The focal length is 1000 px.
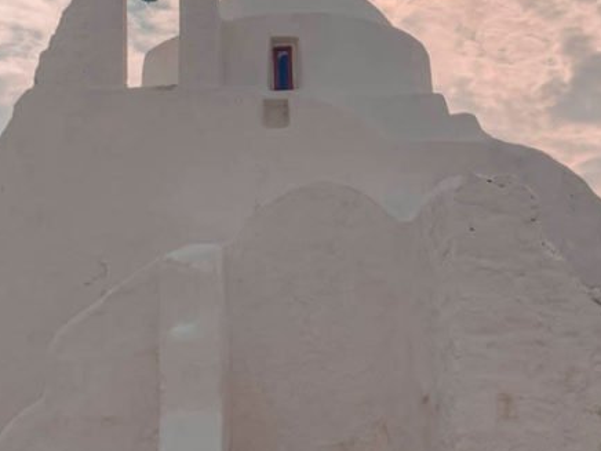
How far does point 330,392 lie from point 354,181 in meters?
3.59

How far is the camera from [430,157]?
11.7m

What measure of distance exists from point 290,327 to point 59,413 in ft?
6.36

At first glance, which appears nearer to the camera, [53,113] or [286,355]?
[286,355]

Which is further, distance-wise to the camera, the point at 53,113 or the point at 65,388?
the point at 53,113

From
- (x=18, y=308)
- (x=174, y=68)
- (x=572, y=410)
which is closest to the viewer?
(x=572, y=410)

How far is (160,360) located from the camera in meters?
7.56

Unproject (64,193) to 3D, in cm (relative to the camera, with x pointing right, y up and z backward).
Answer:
(-259, 35, -1091)

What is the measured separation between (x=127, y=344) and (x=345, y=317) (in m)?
1.80

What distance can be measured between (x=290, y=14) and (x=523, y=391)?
7.32 meters

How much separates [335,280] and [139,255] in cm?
308

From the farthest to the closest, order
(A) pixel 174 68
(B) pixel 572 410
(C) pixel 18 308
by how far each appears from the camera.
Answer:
(A) pixel 174 68
(C) pixel 18 308
(B) pixel 572 410

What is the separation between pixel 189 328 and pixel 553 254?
9.33 ft

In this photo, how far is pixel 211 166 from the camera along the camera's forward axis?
11.0 meters

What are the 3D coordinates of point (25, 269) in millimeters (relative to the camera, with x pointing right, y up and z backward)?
(-2946, -468, -10708)

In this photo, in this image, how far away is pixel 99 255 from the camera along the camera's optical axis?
35.2ft

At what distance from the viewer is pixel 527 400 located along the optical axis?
739 centimetres

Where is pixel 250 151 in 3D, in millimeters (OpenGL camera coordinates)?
(-565, 837, -11142)

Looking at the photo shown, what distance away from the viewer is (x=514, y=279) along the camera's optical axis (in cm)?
757

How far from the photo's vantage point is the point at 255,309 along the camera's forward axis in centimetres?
830

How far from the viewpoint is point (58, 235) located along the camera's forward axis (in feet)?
35.4

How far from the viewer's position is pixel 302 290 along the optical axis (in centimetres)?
834

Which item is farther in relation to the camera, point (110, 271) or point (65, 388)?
point (110, 271)
